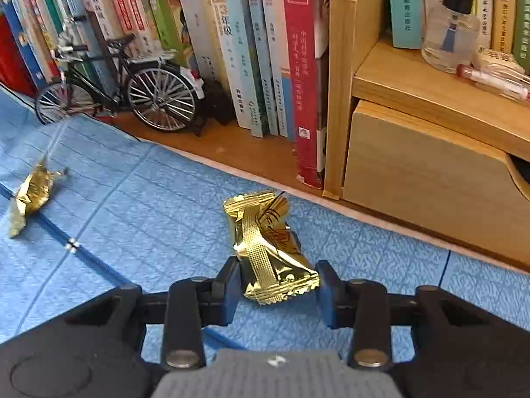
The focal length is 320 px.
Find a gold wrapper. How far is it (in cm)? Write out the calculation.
Location: (277, 272)
Edge pixels: (236, 254), (296, 239)
Size in the image = √((296 − 236)² + (254 − 239)²) = 62 px
Real size ≈ 2.7 cm
Depth = focal length × real size / size in the image = 320 × 2.7 / 62 = 13.9 cm
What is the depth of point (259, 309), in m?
0.15
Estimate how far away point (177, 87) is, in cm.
25.2
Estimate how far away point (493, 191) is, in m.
0.15
